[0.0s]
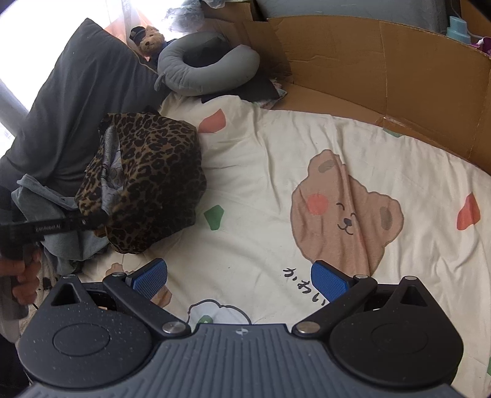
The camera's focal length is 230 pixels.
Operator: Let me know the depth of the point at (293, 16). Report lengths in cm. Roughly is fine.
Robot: Around 37 cm.
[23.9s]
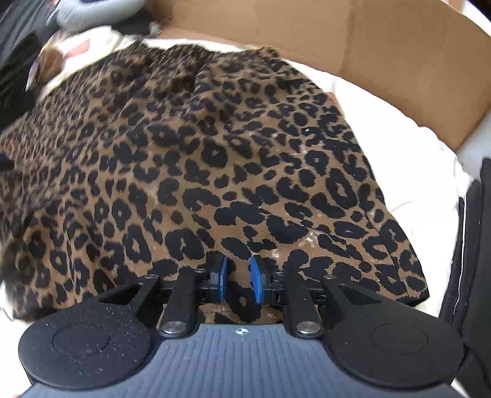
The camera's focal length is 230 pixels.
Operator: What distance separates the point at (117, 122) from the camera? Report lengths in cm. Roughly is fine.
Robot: I'd estimate 22 cm.
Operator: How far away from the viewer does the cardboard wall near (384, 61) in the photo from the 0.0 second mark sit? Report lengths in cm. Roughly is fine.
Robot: 30 cm or so.
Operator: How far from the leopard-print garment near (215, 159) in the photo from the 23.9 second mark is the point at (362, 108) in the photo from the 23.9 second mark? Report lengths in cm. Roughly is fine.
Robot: About 20 cm.
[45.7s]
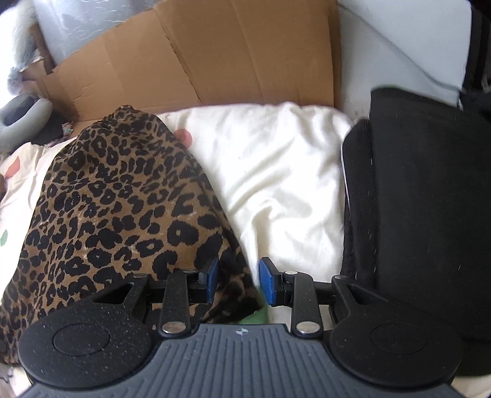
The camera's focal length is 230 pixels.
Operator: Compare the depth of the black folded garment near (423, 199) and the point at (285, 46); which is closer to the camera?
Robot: The nearer one is the black folded garment near (423, 199).
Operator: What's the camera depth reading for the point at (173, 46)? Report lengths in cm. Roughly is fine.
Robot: Somewhere near 27 cm.
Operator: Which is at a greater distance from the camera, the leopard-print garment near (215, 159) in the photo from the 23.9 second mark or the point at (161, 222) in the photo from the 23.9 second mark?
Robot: My answer is the leopard-print garment near (215, 159) in the photo from the 23.9 second mark.
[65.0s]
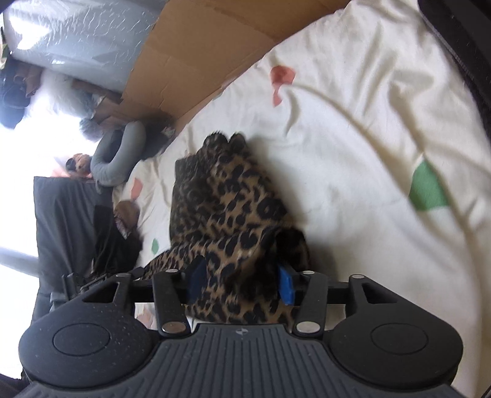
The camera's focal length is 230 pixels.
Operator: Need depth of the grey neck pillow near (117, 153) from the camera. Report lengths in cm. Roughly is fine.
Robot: 69 cm or so.
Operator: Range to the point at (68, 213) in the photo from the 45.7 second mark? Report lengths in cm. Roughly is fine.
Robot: Depth: 20 cm.
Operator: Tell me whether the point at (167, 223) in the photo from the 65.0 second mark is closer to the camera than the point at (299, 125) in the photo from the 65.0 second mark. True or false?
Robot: false
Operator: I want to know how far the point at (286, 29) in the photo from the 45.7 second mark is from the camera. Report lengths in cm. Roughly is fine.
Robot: Depth: 21 cm.
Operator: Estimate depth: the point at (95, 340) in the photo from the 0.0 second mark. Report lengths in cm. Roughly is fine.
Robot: I'd say 4 cm.
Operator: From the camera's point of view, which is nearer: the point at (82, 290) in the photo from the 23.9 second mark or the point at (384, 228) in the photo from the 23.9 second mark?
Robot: The point at (82, 290) in the photo from the 23.9 second mark, I think.
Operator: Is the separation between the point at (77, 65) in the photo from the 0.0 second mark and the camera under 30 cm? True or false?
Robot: false
